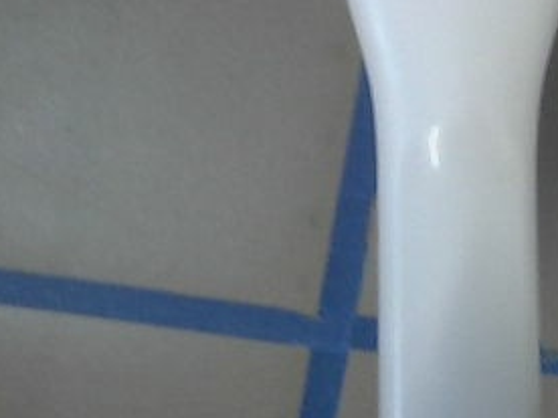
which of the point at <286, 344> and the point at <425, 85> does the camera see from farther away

The point at <286, 344>.

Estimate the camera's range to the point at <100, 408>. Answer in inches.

10.0 in.

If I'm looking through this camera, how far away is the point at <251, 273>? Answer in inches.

9.4 in.

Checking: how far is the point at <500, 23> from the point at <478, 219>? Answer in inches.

1.0 in.

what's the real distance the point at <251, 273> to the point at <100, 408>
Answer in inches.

2.2 in.

